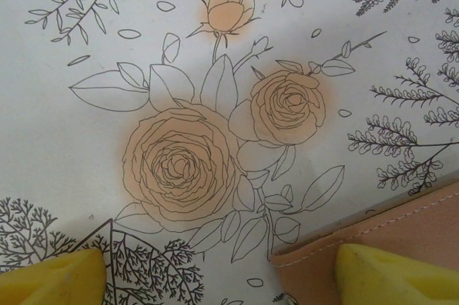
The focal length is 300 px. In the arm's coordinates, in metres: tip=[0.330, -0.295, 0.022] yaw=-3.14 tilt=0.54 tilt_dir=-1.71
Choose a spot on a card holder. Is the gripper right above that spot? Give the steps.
Card holder: at (420, 229)
Spot straight below the gripper: (219, 256)
Gap right in the image ~ 0.064 m
Gap up in the image ~ 0.009 m
Image right, in the arm's axes = (cos(yaw), sin(yaw)) = (cos(-3.14), sin(-3.14)) = (-1.000, -0.002)
Image up, in the arm's axes = (-sin(yaw), cos(yaw)) = (0.002, -1.000)
Move = gap right * image right + gap up * image up = 0.064 * (-1.000, -0.002) + 0.009 * (0.002, -1.000) = (-0.064, -0.009) m
Goal = tip + move = (0.330, -0.295) + (-0.064, -0.009) = (0.266, -0.304) m
Length of the move = sqrt((-0.064)**2 + (-0.009)**2) = 0.065 m
Lined up (within 0.02 m)? 0.065 >= 0.02, so no
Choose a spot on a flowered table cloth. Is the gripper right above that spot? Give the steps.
Flowered table cloth: at (182, 121)
Spot straight below the gripper: (219, 256)
Gap right in the image ~ -0.011 m
Gap up in the image ~ 0.045 m
Image right, in the arm's axes = (cos(yaw), sin(yaw)) = (cos(-3.14), sin(-3.14)) = (-1.000, -0.002)
Image up, in the arm's axes = (-sin(yaw), cos(yaw)) = (0.002, -1.000)
Move = gap right * image right + gap up * image up = -0.011 * (-1.000, -0.002) + 0.045 * (0.002, -1.000) = (0.011, -0.045) m
Goal = tip + move = (0.330, -0.295) + (0.011, -0.045) = (0.341, -0.340) m
Length of the move = sqrt(0.011**2 + (-0.045)**2) = 0.046 m
Lined up (within 0.02 m)? 0.046 >= 0.02, so no
